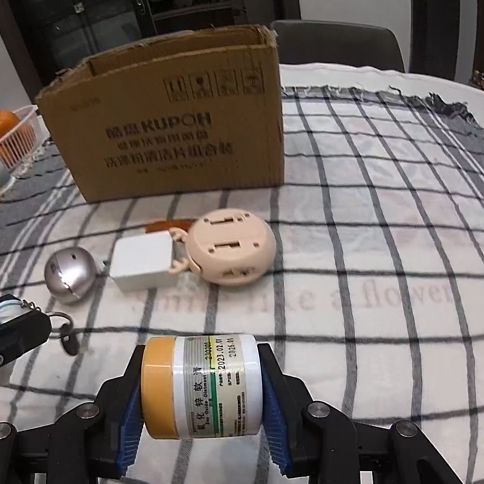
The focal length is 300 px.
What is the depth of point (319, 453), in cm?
6.3
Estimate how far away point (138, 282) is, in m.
0.24
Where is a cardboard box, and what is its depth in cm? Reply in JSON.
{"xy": [181, 112], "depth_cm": 23.6}
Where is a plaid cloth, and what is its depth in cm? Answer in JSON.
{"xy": [425, 288], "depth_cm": 20.0}
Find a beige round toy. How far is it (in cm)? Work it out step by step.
Position in the image: (230, 245)
Endpoints: (185, 247), (276, 247)
Size in pixels = 276 − 185 = 91 px
Actual size ≈ 6.9 cm
Depth = focal length × actual size ÷ size in pixels = 300 × 6.9 ÷ 91 = 22.7 cm
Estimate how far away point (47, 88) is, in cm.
24.3
